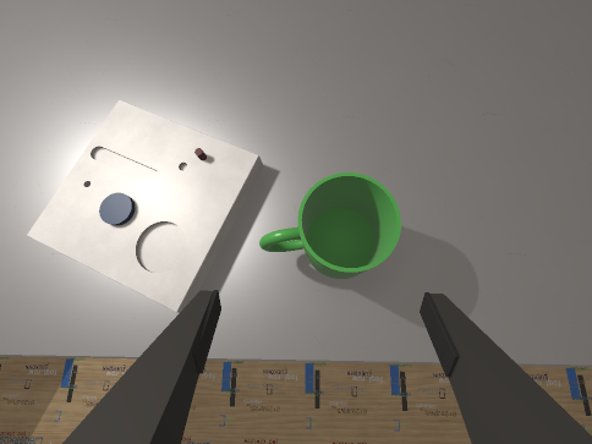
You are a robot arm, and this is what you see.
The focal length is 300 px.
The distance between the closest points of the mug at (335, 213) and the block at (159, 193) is 2.0 in.
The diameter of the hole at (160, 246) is 2.0 in.
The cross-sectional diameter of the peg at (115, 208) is 1.3 in.
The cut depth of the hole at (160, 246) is 0.2 in.
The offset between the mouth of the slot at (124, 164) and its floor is 0.2 in.
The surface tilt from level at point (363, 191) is 90 deg.
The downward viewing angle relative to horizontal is 76 deg.
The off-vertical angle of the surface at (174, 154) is 90 deg.
